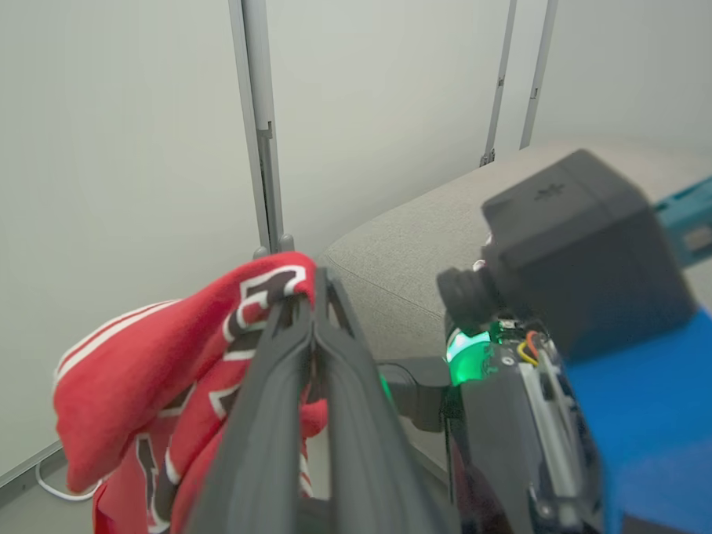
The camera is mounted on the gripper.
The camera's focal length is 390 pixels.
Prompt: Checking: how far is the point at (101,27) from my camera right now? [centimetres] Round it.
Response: The camera is separated from the point at (101,27) by 47 centimetres.

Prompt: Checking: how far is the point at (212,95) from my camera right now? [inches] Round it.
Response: From the viewpoint of this photo, the point at (212,95) is 25 inches away.

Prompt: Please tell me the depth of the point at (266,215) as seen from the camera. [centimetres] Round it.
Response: The distance from the camera to the point at (266,215) is 81 centimetres.

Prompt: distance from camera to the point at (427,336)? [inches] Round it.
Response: From where the picture was taken, the point at (427,336) is about 19 inches away.

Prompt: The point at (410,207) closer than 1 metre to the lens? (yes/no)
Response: yes

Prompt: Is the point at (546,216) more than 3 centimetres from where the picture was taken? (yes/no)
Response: yes

